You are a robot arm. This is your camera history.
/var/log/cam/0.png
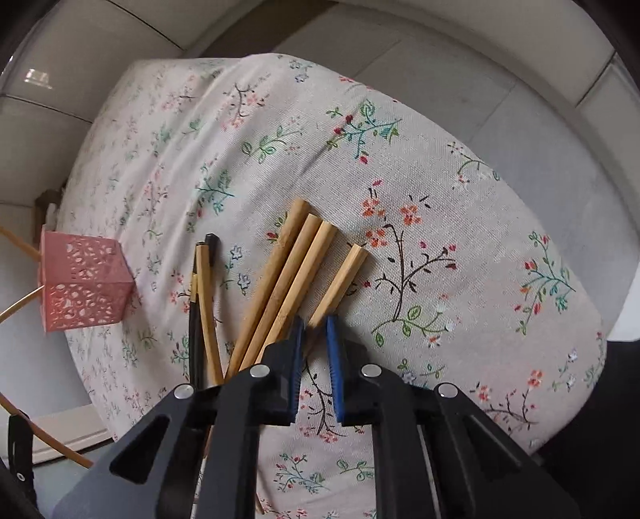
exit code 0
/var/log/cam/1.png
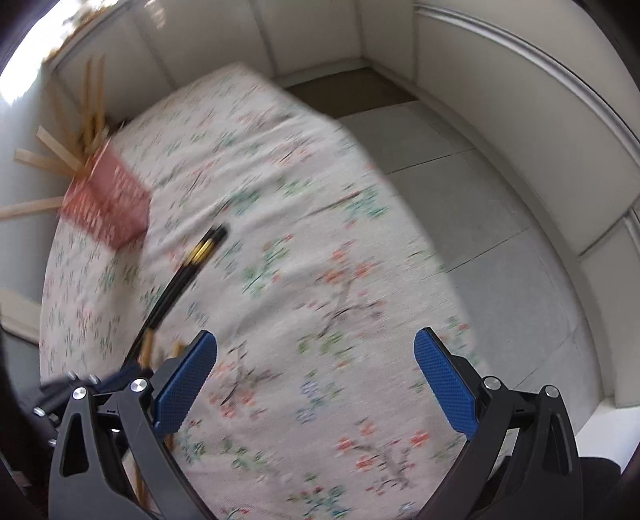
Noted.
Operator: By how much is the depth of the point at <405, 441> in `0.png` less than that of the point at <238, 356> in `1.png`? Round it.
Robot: 4 inches
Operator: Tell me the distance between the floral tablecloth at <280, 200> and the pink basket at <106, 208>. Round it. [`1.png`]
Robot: 7 inches
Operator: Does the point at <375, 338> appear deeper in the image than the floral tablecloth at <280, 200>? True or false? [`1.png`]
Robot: false
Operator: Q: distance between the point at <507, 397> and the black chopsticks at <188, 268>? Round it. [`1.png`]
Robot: 9 inches
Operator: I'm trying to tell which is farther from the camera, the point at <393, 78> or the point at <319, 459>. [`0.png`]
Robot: the point at <393, 78>
